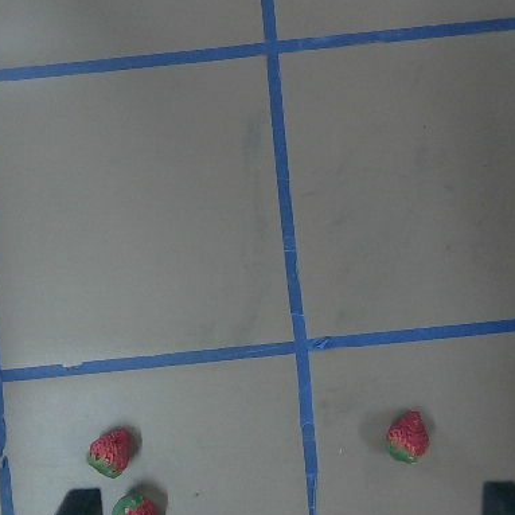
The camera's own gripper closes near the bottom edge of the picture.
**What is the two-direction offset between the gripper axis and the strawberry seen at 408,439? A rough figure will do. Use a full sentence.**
The alignment correction needed for the strawberry seen at 408,439 in the gripper frame is 109 millimeters to the right and 95 millimeters down.

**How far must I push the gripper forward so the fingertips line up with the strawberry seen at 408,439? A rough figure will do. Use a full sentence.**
The remaining forward travel before the fingers are even with the strawberry seen at 408,439 is 299 millimeters.

